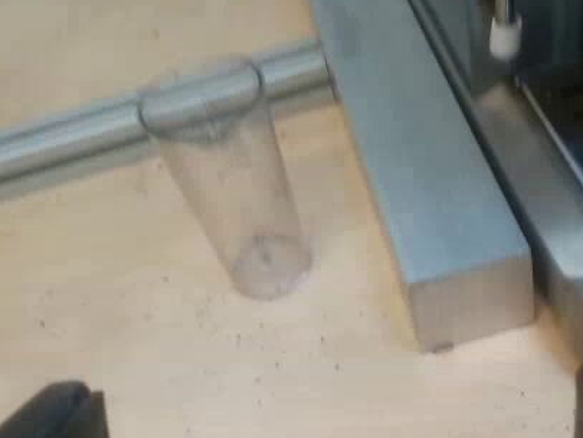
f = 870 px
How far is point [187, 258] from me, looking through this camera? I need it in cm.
Roughly 45.4 centimetres from the viewpoint.
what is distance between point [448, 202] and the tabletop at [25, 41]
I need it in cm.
I'd say 39.6 centimetres.
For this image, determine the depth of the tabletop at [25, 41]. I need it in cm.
The tabletop at [25, 41] sits about 64.4 centimetres away.
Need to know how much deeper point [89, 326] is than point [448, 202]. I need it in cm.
My estimate is 6.7 centimetres.
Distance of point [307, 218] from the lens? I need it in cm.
I'd estimate 45.5 centimetres.
